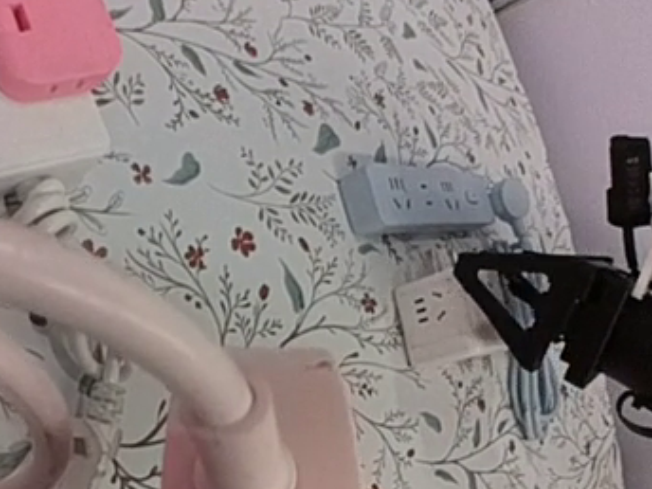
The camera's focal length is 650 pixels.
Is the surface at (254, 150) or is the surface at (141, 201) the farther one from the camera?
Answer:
the surface at (254, 150)
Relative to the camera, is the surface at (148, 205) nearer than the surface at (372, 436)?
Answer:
yes
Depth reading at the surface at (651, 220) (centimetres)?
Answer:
around 34 cm
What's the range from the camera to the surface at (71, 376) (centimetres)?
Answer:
around 25 cm
